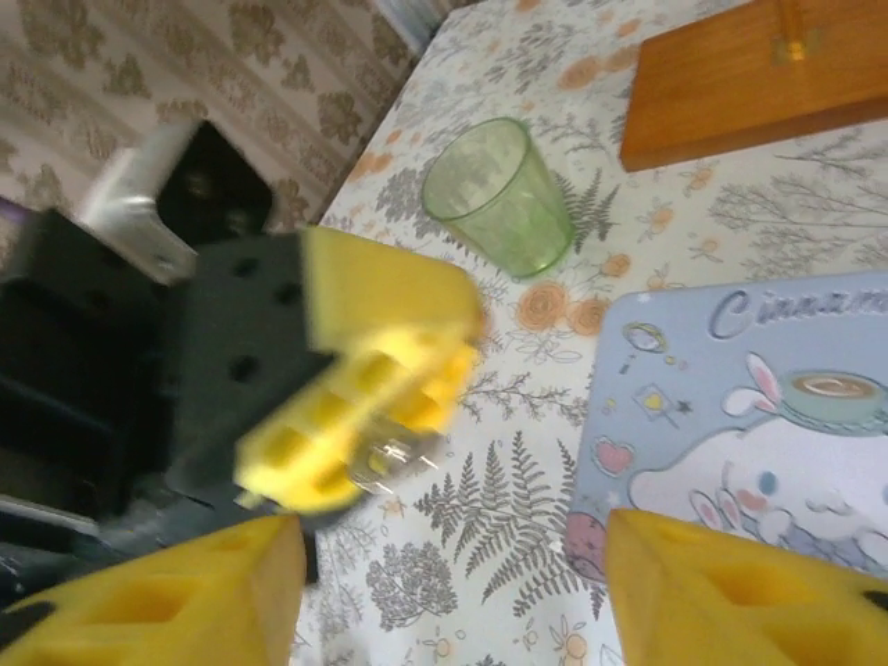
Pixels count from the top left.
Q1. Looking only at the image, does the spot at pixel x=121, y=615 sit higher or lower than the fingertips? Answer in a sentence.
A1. In the image, the spot at pixel x=121, y=615 appears lower than the fingertips.

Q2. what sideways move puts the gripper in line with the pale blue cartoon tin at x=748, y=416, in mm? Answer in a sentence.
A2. To line the gripper up with the pale blue cartoon tin at x=748, y=416, it needs to move 111 mm right.

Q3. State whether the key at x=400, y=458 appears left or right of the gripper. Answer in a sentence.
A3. For alignment with the key at x=400, y=458, the direction of travel is left.

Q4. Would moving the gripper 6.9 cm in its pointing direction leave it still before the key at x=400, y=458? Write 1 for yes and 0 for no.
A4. 0

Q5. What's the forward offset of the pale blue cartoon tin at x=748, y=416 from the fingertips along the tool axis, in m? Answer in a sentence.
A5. Ignoring sideways offset, the pale blue cartoon tin at x=748, y=416 is ahead of the fingertips along the gripper's axis by 0.098 m.

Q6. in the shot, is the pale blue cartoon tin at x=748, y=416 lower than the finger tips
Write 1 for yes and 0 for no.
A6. 0.

